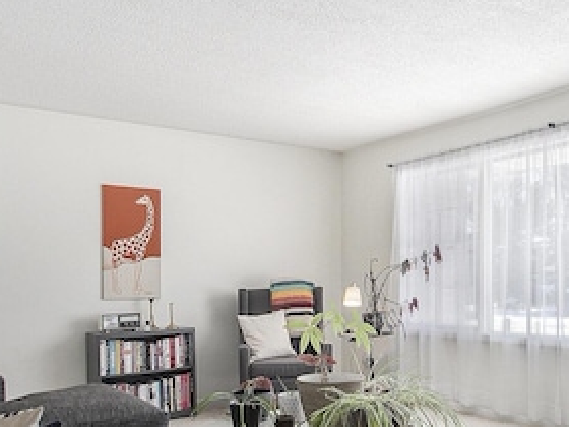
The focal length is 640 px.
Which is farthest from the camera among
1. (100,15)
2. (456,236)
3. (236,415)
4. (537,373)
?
(456,236)

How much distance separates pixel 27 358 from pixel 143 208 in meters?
1.48

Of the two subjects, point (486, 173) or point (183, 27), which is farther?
point (486, 173)

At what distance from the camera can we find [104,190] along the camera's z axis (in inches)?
221

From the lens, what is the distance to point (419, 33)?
11.8 feet

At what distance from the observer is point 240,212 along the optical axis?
20.4ft

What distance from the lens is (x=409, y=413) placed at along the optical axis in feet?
7.44

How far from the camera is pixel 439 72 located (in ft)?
13.8

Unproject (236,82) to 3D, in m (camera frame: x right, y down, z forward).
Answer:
(-0.29, -0.86, 4.59)

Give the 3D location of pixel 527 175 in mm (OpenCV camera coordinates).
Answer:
(1816, -285, 4640)

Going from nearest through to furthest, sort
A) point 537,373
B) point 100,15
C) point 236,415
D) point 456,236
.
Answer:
point 236,415 < point 100,15 < point 537,373 < point 456,236

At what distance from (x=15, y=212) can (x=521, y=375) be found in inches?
159

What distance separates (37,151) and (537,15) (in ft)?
12.6

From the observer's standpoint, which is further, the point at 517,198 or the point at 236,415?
the point at 517,198

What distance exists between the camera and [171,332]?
17.6 feet

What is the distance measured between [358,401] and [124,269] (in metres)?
3.70

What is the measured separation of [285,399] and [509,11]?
88.9 inches

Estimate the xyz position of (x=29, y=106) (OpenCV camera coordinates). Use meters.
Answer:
(-1.88, -0.77, 5.40)

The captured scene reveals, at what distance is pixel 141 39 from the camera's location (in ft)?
12.8

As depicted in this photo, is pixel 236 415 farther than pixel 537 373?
No

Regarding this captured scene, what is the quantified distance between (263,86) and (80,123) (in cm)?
174

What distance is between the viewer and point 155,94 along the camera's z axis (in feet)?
16.3

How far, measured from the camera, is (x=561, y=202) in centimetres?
432
